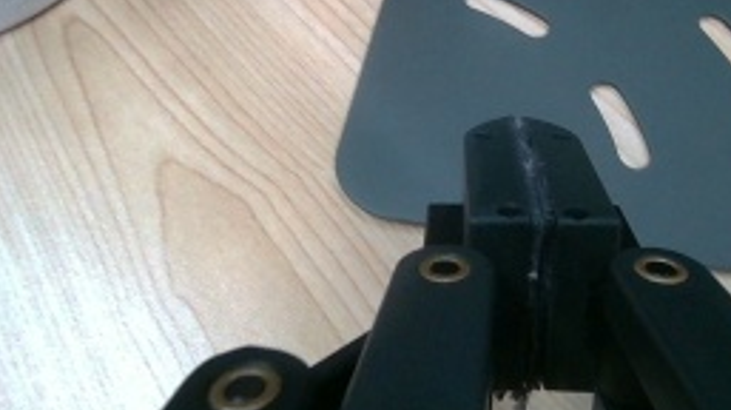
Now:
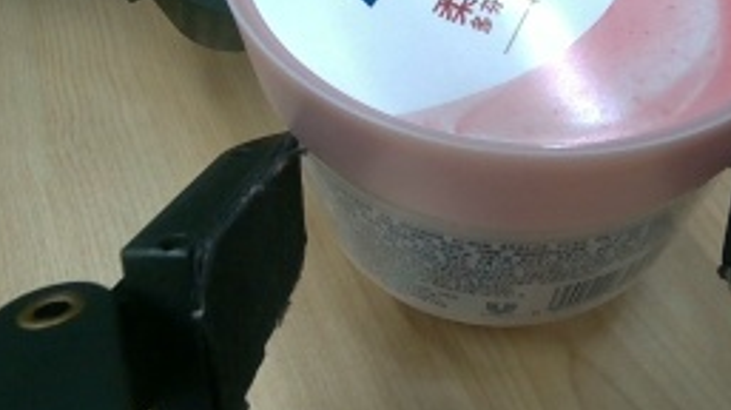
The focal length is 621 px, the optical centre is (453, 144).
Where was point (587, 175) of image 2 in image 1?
out of view
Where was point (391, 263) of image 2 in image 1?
out of view
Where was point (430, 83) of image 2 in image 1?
out of view
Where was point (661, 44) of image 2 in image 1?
out of view
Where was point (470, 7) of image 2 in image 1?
out of view
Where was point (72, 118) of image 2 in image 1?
out of view
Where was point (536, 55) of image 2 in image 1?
out of view
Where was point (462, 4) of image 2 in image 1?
out of view
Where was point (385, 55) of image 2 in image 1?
out of view
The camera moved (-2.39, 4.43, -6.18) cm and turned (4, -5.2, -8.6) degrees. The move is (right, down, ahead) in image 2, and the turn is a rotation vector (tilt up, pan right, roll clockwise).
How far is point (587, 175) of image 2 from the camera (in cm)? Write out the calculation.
Same point in image 1: out of view, so can't triangulate
Depth ≈ 6.7 cm
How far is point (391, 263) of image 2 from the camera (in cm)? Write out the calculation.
Same point in image 1: out of view, so can't triangulate
Depth ≈ 9.8 cm
